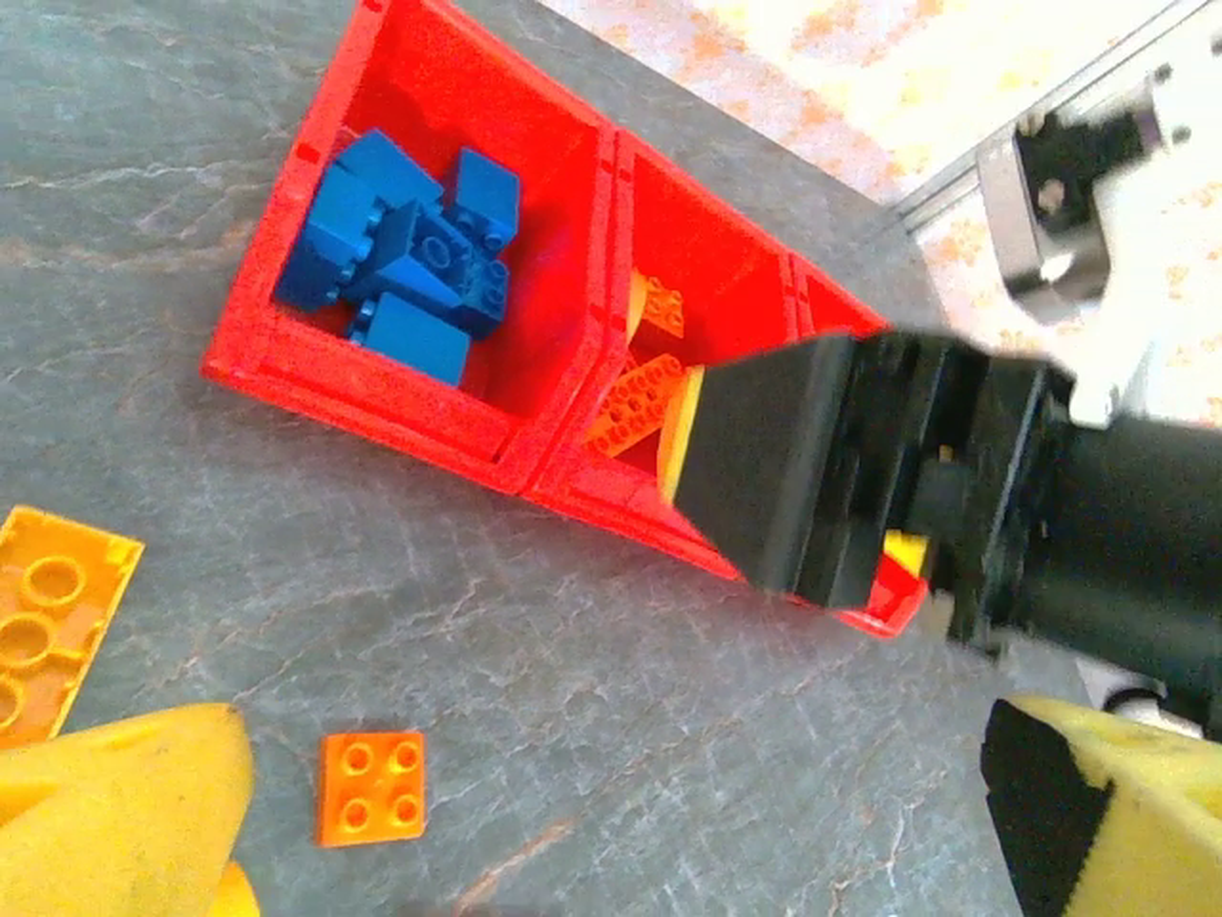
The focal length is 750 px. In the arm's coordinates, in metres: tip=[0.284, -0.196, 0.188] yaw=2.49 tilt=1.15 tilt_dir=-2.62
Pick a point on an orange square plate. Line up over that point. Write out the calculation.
Orange square plate: at (373, 788)
Spot straight below the gripper: (218, 839)
Error right in the picture ≈ 0.041 m
Error up in the picture ≈ 0.016 m
Picture right, in the arm's axes = (cos(yaw), sin(yaw)) = (cos(2.49), sin(2.49)) = (-0.795, 0.606)
Picture up, in the arm's axes = (-sin(yaw), cos(yaw)) = (-0.606, -0.795)
Move = error right · picture right + error up · picture up = 0.041 · (-0.795, 0.606) + 0.016 · (-0.606, -0.795) = (-0.042, 0.012) m
Goal = tip + move = (0.284, -0.196) + (-0.042, 0.012) = (0.242, -0.184) m
Length of the move = √((-0.042)² + 0.012²) = 0.044 m
Lined up already (within 0.02 m)? 0.044 ≥ 0.02, so no
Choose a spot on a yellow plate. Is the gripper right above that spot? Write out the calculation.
Yellow plate: at (48, 612)
Spot straight below the gripper: (218, 839)
Error right in the picture ≈ -0.058 m
Error up in the picture ≈ 0.049 m
Picture right, in the arm's axes = (cos(yaw), sin(yaw)) = (cos(2.49), sin(2.49)) = (-0.795, 0.606)
Picture up, in the arm's axes = (-sin(yaw), cos(yaw)) = (-0.606, -0.795)
Move = error right · picture right + error up · picture up = -0.058 · (-0.795, 0.606) + 0.049 · (-0.606, -0.795) = (0.016, -0.074) m
Goal = tip + move = (0.284, -0.196) + (0.016, -0.074) = (0.300, -0.270) m
Length of the move = √(0.016² + (-0.074)²) = 0.076 m
Lined up (within 0.02 m)? 0.076 ≥ 0.02, so no
